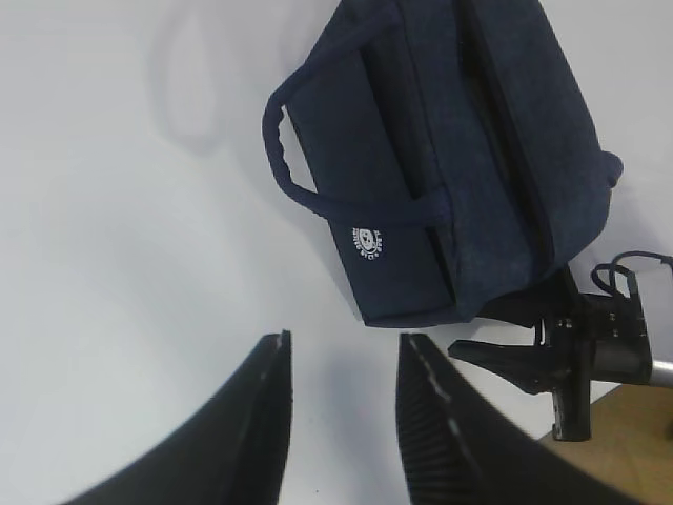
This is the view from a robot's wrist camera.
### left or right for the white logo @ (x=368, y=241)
Right

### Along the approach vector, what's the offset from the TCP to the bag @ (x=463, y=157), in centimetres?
18.5 centimetres

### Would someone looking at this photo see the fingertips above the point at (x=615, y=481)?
Yes

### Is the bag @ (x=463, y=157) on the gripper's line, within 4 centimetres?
No

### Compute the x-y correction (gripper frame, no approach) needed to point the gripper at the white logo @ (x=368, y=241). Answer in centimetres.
1.7 centimetres right, then 5.2 centimetres down

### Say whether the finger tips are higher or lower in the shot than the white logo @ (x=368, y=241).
Lower

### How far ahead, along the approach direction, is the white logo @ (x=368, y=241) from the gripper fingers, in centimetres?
22.2 centimetres

